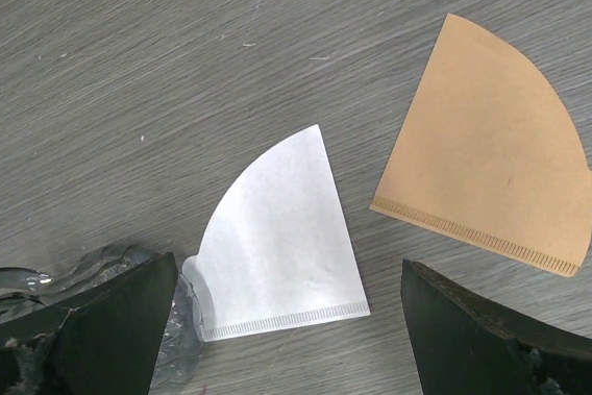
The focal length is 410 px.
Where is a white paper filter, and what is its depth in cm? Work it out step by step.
Location: (274, 265)
Opposite edges: (184, 263), (344, 219)
Size in pixels = √((344 - 184)² + (263 - 219)²) = 166 px
Physical size ≈ 11.0 cm
Depth = focal length · physical size / size in pixels = 410 · 11.0 / 166 = 27.2 cm
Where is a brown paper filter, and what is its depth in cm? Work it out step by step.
Location: (487, 169)
Opposite edges: (473, 244), (535, 69)
Size in pixels = √((535 - 473)² + (244 - 69)²) = 186 px
Physical size ≈ 10.0 cm
Depth = focal length · physical size / size in pixels = 410 · 10.0 / 186 = 22.0 cm
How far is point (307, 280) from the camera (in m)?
0.251
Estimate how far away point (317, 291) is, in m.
0.250
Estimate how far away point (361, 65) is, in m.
0.242
